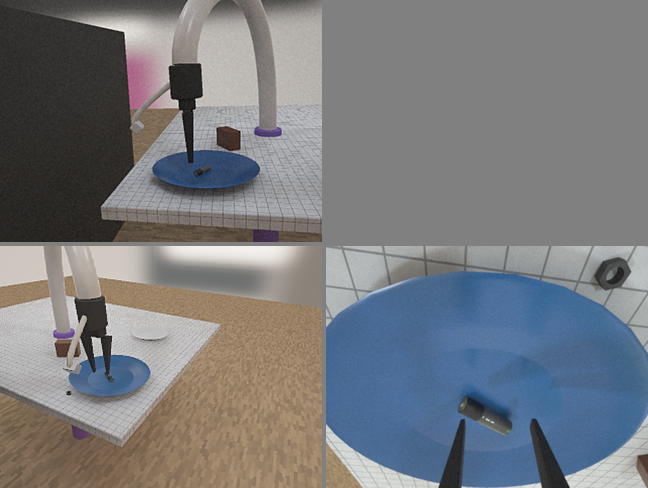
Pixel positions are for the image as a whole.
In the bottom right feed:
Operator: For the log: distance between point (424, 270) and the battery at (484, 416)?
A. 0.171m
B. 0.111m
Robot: B
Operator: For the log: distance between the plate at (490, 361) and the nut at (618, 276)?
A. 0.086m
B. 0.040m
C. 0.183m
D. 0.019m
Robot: A
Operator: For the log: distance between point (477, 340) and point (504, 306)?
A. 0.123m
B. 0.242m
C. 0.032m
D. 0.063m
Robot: C
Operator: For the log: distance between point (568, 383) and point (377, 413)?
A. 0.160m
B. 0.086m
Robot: A
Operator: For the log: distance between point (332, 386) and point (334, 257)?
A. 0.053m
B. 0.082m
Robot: B
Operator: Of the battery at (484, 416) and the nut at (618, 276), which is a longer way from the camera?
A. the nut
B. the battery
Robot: B
